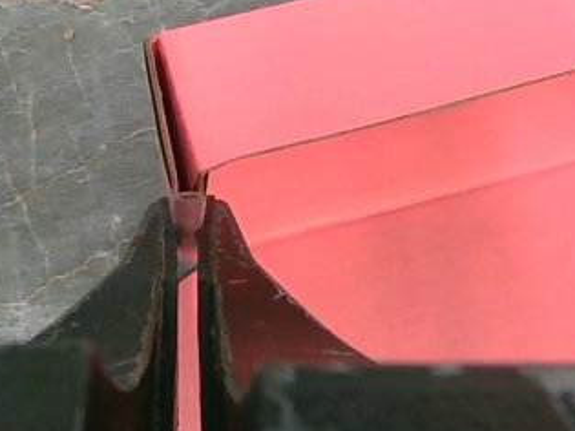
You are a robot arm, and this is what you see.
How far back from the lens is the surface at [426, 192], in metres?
roughly 0.183 metres

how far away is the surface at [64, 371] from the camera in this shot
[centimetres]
roughly 3.5 centimetres

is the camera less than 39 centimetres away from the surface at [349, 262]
yes

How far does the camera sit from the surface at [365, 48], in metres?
roughly 0.103 metres

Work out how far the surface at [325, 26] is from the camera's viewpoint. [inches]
roughly 4.1 inches

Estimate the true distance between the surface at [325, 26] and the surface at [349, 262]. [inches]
roughly 3.3 inches

